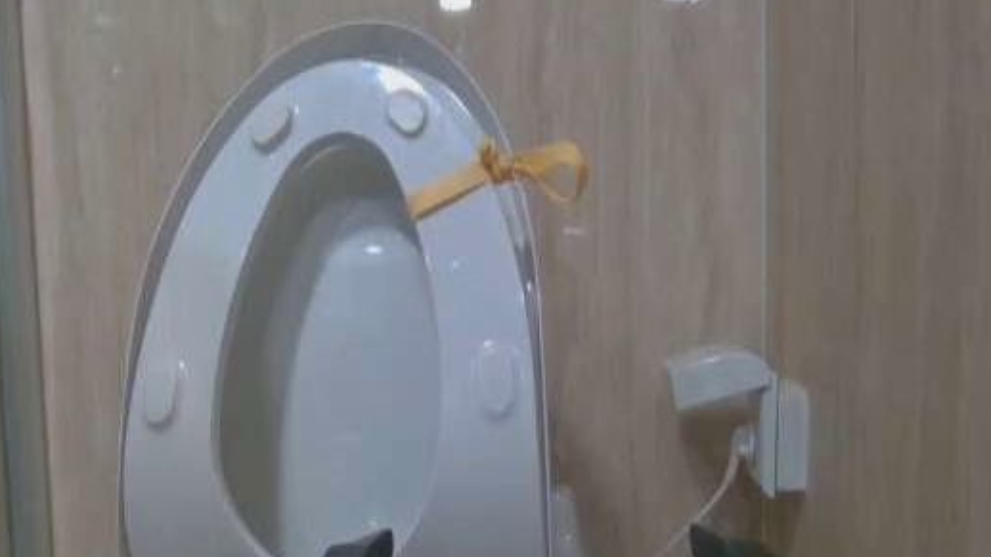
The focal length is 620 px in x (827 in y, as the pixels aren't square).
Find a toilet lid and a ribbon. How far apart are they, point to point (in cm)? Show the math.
Toilet lid: pixel (333, 362), depth ≈ 60.7 cm
Ribbon: pixel (534, 165), depth ≈ 54.3 cm
Offset across the image ≈ 23.5 cm
Depth offset = 60.7 - 54.3 = 6.4 cm
Total distance = sqrt(offset across the image^2 + depth offset^2) = sqrt(23.5^2 + 6.4^2) = 24.4 cm
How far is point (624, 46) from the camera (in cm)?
84.5
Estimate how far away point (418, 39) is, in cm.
62.0
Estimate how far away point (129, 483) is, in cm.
53.3
